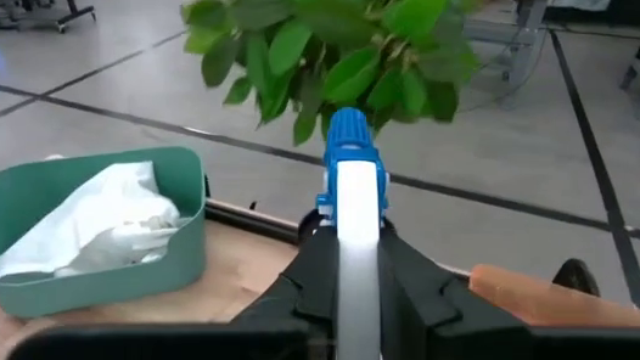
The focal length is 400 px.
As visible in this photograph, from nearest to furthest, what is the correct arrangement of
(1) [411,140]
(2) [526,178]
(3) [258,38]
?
(3) [258,38] < (2) [526,178] < (1) [411,140]

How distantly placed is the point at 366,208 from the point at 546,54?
4.676 meters

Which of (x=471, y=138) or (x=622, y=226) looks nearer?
(x=622, y=226)

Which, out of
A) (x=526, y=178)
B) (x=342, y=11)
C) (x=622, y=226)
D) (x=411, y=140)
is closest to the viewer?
(x=342, y=11)

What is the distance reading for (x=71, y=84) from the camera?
3108 millimetres

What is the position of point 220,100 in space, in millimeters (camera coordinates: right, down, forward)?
(-740, -594, 2943)

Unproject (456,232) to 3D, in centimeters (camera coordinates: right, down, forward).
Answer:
(64.5, 25.0, 186.5)

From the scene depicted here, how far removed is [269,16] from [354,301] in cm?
20.8

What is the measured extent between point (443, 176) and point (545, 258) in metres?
0.677

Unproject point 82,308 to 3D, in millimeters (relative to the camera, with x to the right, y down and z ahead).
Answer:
(-297, 160, 489)

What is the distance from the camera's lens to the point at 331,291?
7.0 cm

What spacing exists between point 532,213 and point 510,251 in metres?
0.342

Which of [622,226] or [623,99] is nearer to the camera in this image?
[622,226]

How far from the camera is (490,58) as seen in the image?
10.969 ft

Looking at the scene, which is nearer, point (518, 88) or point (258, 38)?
point (258, 38)

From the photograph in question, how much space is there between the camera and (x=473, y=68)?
0.251 metres

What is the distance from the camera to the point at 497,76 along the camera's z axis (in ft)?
11.337

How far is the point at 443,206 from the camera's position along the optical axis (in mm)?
2022

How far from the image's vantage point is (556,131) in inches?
105.76

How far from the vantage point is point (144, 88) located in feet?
10.063

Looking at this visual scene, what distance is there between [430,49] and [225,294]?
1.322 feet

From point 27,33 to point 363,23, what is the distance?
16.806 feet

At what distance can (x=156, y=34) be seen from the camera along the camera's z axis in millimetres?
4138
